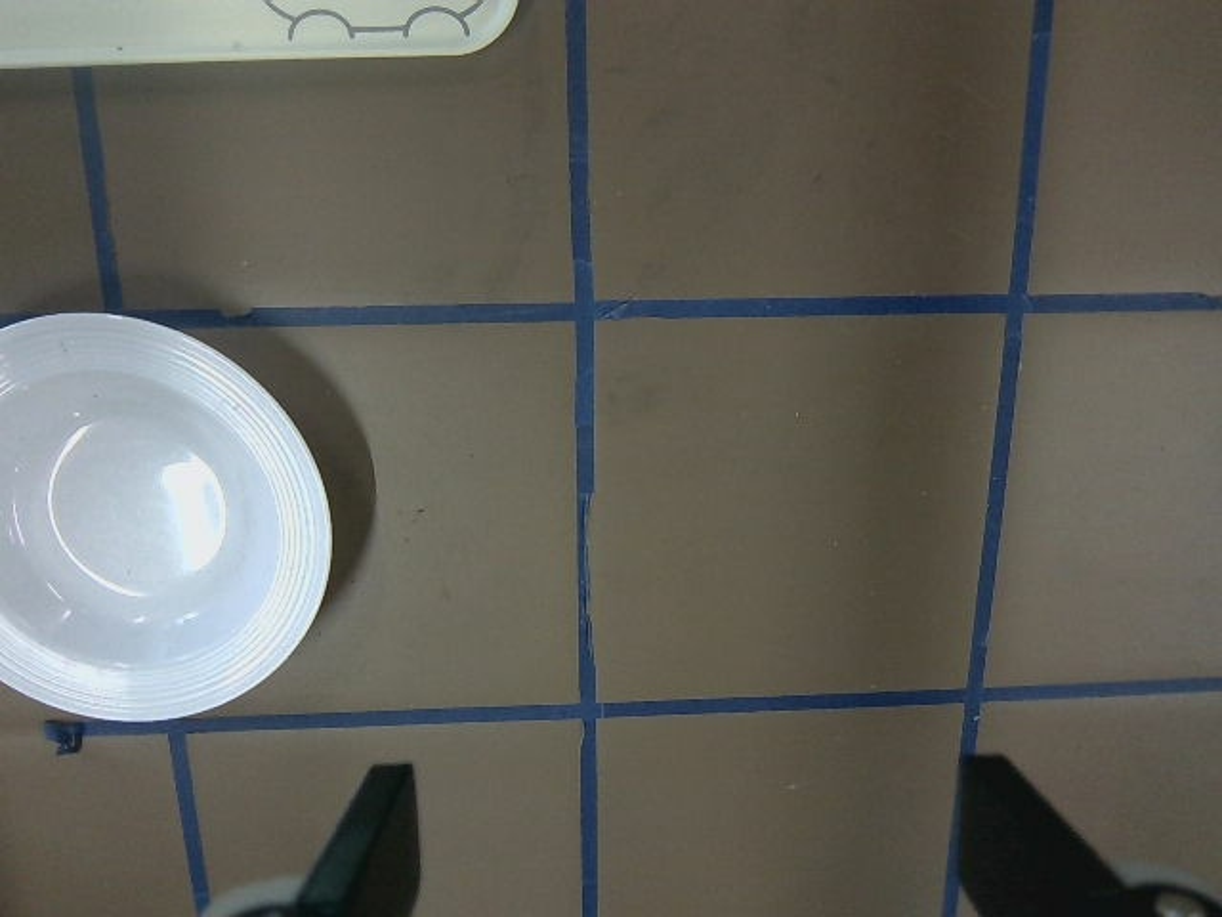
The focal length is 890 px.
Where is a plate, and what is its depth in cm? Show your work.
Location: (167, 520)
Endpoints: (165, 329), (165, 717)
Size in the image = 717 - 329 = 388 px
True size ≈ 21.4 cm
Depth = focal length * true size / size in the image = 890 * 21.4 / 388 = 49.1 cm
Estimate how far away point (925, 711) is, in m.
0.549
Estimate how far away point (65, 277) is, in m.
0.459
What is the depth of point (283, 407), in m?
0.482
